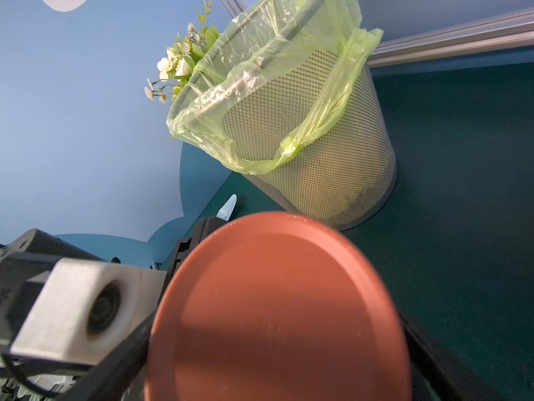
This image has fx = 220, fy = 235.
Which of the lid and the tall green-bagged bin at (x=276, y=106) sits nearer to my fingertips?
=> the lid
